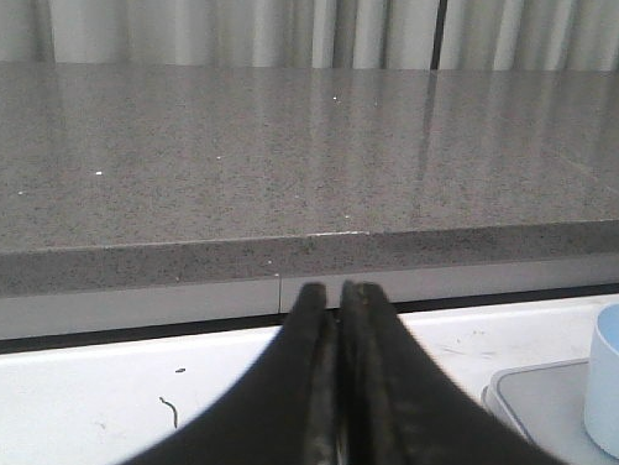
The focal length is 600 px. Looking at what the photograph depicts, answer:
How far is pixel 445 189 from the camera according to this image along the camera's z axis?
0.640m

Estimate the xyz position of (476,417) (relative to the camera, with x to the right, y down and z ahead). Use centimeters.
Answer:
(2.0, 2.2, 7.4)

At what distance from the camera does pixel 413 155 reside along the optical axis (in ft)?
2.409

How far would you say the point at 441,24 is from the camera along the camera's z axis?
115.9cm

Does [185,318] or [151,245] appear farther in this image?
[185,318]

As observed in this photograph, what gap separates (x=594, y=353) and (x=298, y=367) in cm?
35.3

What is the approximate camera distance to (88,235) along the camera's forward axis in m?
0.519

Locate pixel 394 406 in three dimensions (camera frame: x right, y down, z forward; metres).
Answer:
(0.011, 0.022, 0.077)

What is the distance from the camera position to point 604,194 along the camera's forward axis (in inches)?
25.34

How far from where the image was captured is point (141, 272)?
1.717 feet

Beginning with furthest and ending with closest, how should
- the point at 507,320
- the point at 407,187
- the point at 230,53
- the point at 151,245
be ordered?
the point at 230,53 > the point at 407,187 > the point at 507,320 > the point at 151,245

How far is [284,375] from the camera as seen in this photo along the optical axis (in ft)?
0.285

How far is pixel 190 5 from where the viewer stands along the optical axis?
105.0cm

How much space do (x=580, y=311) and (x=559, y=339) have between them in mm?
63

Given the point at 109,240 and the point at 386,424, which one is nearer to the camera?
the point at 386,424

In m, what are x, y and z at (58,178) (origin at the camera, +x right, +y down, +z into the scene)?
(-0.250, -0.055, 0.622)

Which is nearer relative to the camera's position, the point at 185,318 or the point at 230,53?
the point at 185,318

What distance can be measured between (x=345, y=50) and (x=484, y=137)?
457 millimetres

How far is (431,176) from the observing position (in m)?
0.675

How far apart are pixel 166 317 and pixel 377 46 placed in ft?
2.575

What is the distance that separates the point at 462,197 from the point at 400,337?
0.550 metres

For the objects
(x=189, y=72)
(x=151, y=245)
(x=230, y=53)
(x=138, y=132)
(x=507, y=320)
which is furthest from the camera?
(x=230, y=53)

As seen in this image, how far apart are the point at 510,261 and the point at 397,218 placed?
125mm
